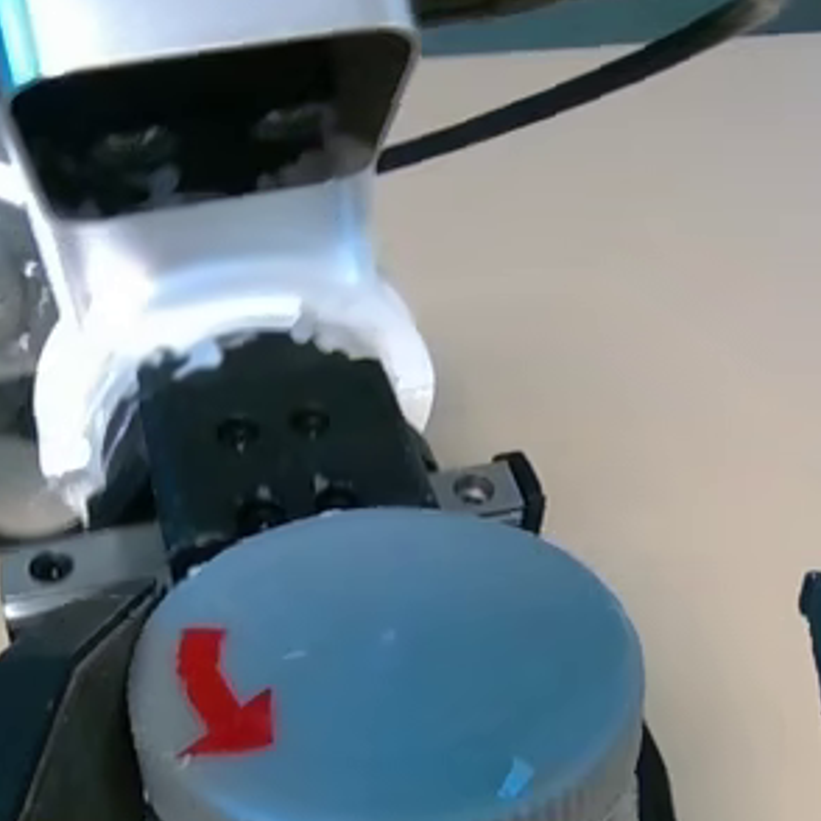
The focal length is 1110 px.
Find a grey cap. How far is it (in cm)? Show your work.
Pixel: (386, 702)
Opposite edges: (129, 707), (640, 707)
Size in pixels = 640 - 129 = 511 px
Physical size ≈ 4.7 cm
Depth = focal length * physical size / size in pixels = 1110 * 4.7 / 511 = 10.2 cm
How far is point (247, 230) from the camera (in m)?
0.16
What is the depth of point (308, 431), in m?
0.16
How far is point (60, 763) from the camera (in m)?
0.09
